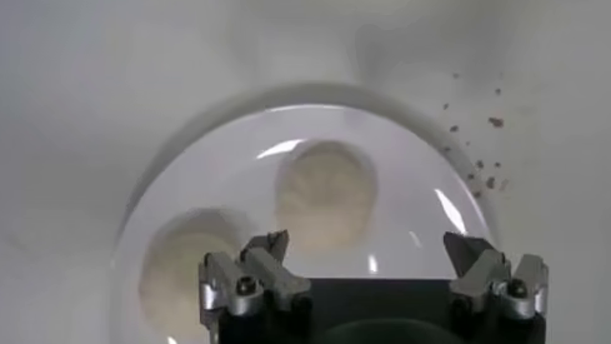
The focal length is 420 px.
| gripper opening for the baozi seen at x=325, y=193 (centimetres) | 8.4 |
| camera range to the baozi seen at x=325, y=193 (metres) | 0.352 |
